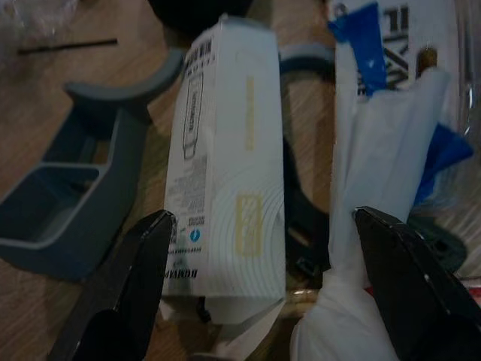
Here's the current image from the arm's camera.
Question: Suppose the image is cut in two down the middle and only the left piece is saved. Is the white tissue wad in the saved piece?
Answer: No.

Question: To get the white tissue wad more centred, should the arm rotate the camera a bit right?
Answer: Yes.

